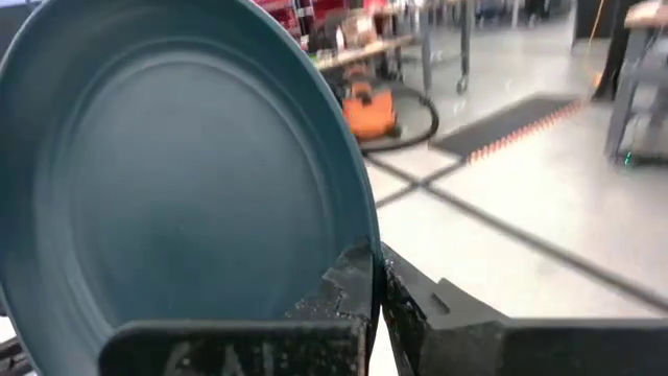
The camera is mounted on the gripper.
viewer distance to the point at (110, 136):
15.2 cm
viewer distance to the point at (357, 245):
9.6 cm
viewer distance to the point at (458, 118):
233.3 cm
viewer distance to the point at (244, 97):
13.9 cm
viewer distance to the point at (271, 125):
13.8 cm
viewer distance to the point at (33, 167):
15.8 cm
